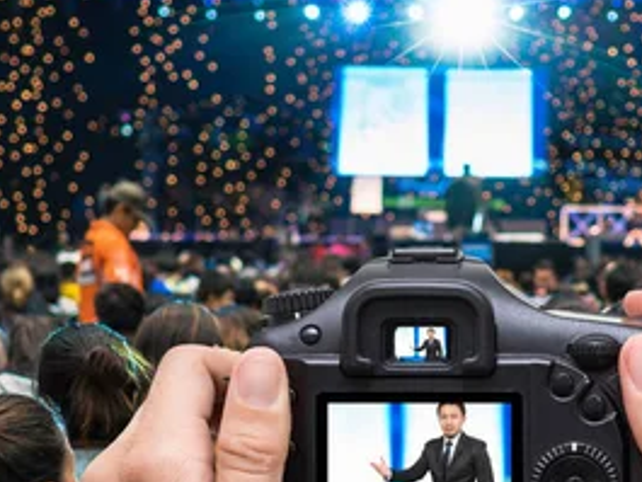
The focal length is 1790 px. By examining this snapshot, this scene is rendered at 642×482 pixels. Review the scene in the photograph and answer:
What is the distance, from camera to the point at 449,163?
16733 mm

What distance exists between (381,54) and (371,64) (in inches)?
10.3

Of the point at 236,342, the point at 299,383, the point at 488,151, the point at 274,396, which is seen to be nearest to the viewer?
the point at 274,396

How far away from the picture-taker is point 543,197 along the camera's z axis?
748 inches

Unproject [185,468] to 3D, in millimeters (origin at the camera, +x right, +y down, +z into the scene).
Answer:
(-52, 88, 690)

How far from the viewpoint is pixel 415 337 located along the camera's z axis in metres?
0.86

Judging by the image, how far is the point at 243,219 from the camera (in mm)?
19207

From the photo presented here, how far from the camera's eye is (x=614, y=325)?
2.87 ft

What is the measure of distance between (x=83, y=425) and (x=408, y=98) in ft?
44.6

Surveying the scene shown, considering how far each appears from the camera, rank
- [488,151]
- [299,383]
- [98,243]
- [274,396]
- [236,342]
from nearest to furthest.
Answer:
[274,396] → [299,383] → [236,342] → [98,243] → [488,151]

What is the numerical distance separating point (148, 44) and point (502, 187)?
163 inches

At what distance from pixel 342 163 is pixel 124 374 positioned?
13.3m

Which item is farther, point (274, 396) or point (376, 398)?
point (376, 398)

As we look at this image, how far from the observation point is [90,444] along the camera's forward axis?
3.55 meters

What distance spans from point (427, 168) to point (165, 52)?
411 centimetres

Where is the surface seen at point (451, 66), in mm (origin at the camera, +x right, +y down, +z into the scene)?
(1278, -1699, 17519)

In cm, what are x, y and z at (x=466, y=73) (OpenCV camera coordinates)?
(137, -157, 1693)

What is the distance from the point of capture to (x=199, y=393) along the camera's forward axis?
73cm

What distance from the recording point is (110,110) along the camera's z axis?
64.7 feet

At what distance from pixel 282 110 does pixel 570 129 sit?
312 centimetres

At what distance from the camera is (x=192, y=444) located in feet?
2.30

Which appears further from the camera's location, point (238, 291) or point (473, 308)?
point (238, 291)
